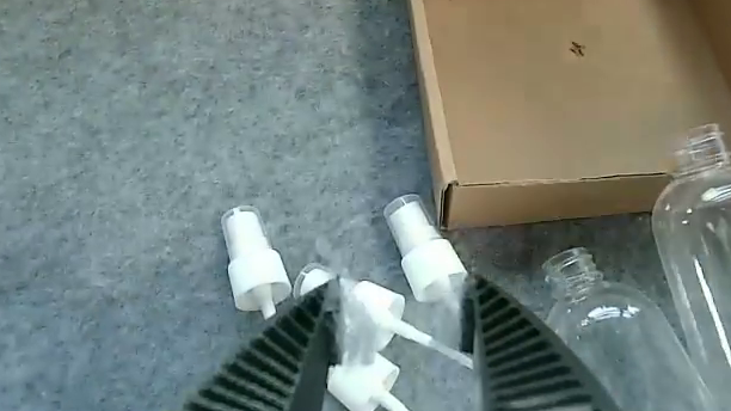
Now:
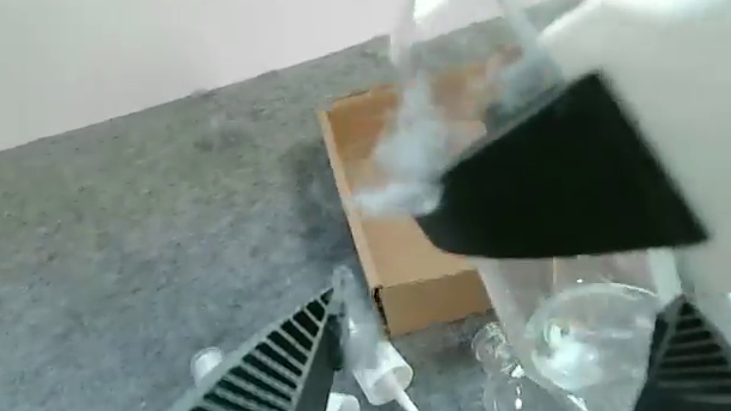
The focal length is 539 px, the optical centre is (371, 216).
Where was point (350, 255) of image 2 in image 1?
[412, 119]
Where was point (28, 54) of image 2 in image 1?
out of view
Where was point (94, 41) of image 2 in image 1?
out of view
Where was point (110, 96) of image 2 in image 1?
out of view
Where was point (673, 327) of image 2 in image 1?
on the gripper
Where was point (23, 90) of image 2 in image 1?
out of view
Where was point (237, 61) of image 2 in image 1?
out of view
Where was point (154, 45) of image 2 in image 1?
out of view
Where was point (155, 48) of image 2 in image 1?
out of view
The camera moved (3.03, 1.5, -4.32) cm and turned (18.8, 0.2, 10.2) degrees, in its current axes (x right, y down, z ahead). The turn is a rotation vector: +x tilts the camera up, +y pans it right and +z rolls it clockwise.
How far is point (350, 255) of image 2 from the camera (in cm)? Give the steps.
In image 1: (412, 119)
Lens distortion: small
With the camera's turn undone = (412, 119) rotated by (-18.8, -0.2, -10.2) degrees = (408, 291)
Shift in x = 408 - 350 = 58 px
Pixels from centre = 408 - 371 = 37 px
Depth = (focal length * move right - pixels from centre * move ahead) / shift = (539 * 3.03 - 37 * (-4.32)) / 58 = (1633.17 - (-159.84)) / 58 = 1793.01 / 58 = 30.9 cm
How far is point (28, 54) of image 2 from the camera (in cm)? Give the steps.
In image 1: out of view, so can't triangulate
Estimated depth ~ 40.9 cm
